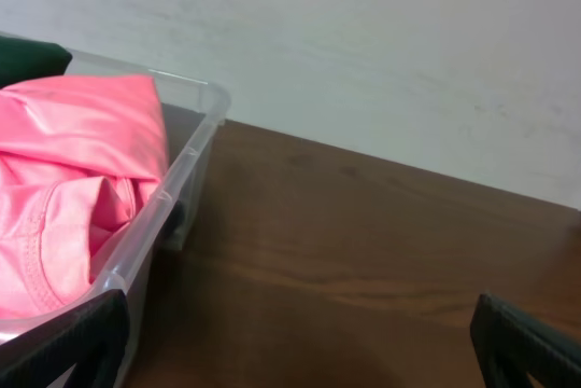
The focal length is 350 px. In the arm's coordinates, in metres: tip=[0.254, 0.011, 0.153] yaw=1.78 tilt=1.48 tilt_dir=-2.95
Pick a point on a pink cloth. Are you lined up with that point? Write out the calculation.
Pink cloth: pixel (61, 136)
Going straight down, the gripper lands: below the picture
Gap right in the picture ≈ -0.126 m
Gap up in the picture ≈ 0.105 m
Picture right, in the arm's axes = (cos(yaw), sin(yaw)) = (cos(1.78), sin(1.78)) = (-0.208, 0.978)
Picture up, in the arm's axes = (-sin(yaw), cos(yaw)) = (-0.978, -0.208)
Move = gap right × picture right + gap up × picture up = -0.126 × (-0.208, 0.978) + 0.105 × (-0.978, -0.208) = (-0.076, -0.145) m
Target = tip + move = (0.254, 0.011) + (-0.076, -0.145) = (0.178, -0.134) m
Length of the move = √((-0.076)² + (-0.145)²) = 0.164 m
Lined up (within 0.02 m)? 0.164 ≥ 0.02, so no
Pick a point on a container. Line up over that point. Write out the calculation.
Container: pixel (196, 100)
Going straight down, the gripper lands: below the picture
Gap right in the picture ≈ -0.097 m
Gap up in the picture ≈ 0.263 m
Picture right, in the arm's axes = (cos(yaw), sin(yaw)) = (cos(1.78), sin(1.78)) = (-0.208, 0.978)
Picture up, in the arm's axes = (-sin(yaw), cos(yaw)) = (-0.978, -0.208)
Move = gap right × picture right + gap up × picture up = -0.097 × (-0.208, 0.978) + 0.263 × (-0.978, -0.208) = (-0.237, -0.150) m
Target = tip + move = (0.254, 0.011) + (-0.237, -0.150) = (0.017, -0.139) m
Length of the move = √((-0.237)² + (-0.150)²) = 0.280 m
Already lined up (within 0.02 m)? 0.280 ≥ 0.02, so no
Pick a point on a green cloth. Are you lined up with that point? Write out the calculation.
Green cloth: pixel (2, 60)
Going straight down, the gripper lands: below the picture
Gap right in the picture ≈ -0.193 m
Gap up in the picture ≈ 0.164 m
Picture right, in the arm's axes = (cos(yaw), sin(yaw)) = (cos(1.78), sin(1.78)) = (-0.208, 0.978)
Picture up, in the arm's axes = (-sin(yaw), cos(yaw)) = (-0.978, -0.208)
Move = gap right × picture right + gap up × picture up = -0.193 × (-0.208, 0.978) + 0.164 × (-0.978, -0.208) = (-0.120, -0.223) m
Target = tip + move = (0.254, 0.011) + (-0.120, -0.223) = (0.134, -0.212) m
Length of the move = √((-0.120)² + (-0.223)²) = 0.253 m
Lined up (within 0.02 m)? 0.253 ≥ 0.02, so no
